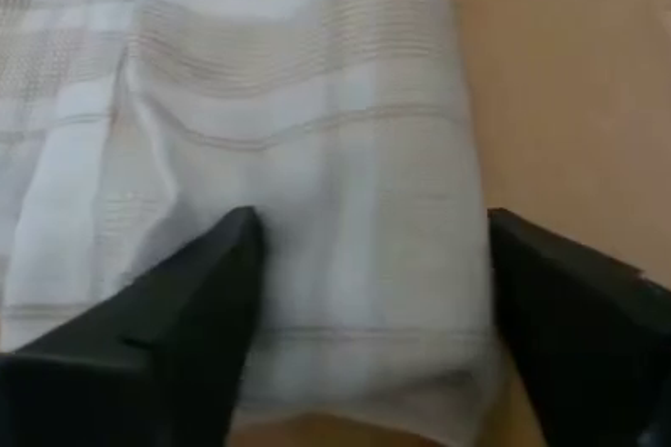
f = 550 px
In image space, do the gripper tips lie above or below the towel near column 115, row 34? below
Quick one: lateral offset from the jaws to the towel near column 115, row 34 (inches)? left: 2.3 inches
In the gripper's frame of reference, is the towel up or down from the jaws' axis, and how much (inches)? up: 1.4 inches
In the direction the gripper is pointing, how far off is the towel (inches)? 1.5 inches
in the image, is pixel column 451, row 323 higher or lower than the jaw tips lower
